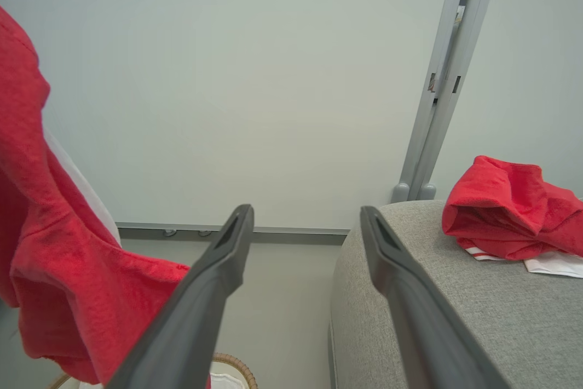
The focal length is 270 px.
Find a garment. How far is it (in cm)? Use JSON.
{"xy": [517, 218], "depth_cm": 24.3}
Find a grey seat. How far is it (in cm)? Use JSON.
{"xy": [558, 326], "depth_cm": 22.0}
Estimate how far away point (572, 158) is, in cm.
63.8
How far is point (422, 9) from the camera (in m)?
0.502
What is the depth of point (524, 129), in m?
0.607
